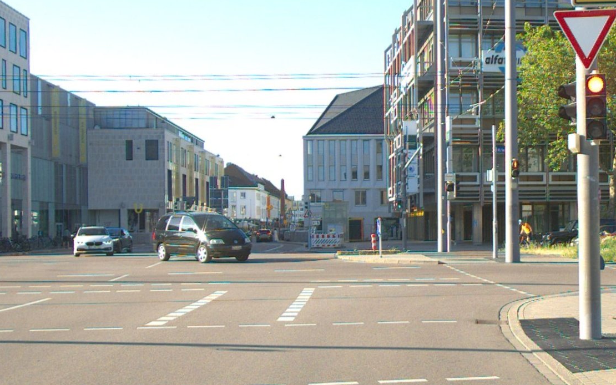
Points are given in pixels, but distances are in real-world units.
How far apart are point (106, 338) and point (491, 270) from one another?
52.1ft

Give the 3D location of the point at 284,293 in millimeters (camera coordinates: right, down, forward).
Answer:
(-493, 2069, 19424)

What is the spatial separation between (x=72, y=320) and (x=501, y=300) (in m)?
7.82

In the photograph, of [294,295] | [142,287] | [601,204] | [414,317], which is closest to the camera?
[414,317]

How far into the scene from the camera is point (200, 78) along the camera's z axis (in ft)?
114

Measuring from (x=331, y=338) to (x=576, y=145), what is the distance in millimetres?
58720

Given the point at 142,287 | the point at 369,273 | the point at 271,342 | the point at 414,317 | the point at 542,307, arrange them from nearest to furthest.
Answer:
the point at 271,342 → the point at 414,317 → the point at 542,307 → the point at 142,287 → the point at 369,273

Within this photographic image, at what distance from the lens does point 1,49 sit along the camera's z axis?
8345 cm

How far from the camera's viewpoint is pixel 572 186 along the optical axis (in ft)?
215

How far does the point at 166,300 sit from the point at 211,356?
26.1 feet

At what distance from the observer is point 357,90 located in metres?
37.9

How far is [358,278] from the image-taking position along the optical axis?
23374mm

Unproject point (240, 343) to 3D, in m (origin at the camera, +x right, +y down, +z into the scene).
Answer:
(-0.84, 1.80, 11.31)

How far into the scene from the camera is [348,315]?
14.6m

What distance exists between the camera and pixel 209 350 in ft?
35.0

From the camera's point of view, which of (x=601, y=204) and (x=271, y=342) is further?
(x=601, y=204)

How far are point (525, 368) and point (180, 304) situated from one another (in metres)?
9.22

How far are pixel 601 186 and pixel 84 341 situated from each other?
59.2 m

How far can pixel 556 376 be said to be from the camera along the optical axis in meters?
8.78

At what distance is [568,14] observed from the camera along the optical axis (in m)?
11.3

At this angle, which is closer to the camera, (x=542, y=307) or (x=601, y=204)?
(x=542, y=307)

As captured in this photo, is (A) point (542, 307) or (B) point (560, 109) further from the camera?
(B) point (560, 109)

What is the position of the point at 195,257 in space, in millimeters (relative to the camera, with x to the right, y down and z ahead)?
(-3914, 2170, 32067)
